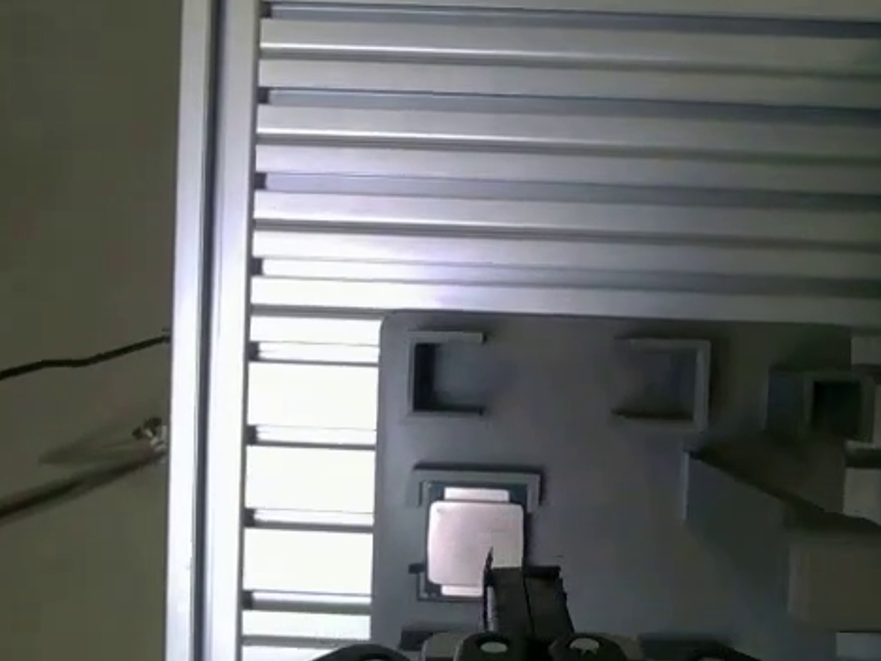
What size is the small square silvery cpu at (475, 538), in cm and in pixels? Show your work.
Actual size ≈ 4.9 cm
Edges: (475, 488), (475, 596)
Size in the image = 596 - 488 = 108 px
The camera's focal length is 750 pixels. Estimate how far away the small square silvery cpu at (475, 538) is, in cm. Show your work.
Distance from the camera = focal length * actual size / size in the image = 750 * 4.9 / 108 = 34.0 cm
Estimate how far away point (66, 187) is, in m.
1.194
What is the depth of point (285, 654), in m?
0.356
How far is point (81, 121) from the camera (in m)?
1.190
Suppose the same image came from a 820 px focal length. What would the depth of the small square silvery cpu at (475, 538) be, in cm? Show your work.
Distance from the camera = focal length * actual size / size in the image = 820 * 4.9 / 108 = 37.2 cm
